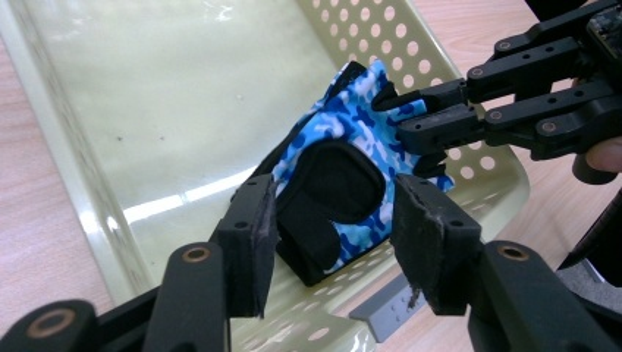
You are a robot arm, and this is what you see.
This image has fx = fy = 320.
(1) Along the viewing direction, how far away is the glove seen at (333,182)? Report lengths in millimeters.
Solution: 175 mm
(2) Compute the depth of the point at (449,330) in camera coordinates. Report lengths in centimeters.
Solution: 22.6 cm
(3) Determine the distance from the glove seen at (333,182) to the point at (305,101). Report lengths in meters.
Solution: 0.098 m
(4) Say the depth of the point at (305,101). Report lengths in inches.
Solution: 9.8 in
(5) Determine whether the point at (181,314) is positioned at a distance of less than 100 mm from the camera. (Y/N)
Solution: Y
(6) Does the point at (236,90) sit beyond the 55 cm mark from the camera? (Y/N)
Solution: N
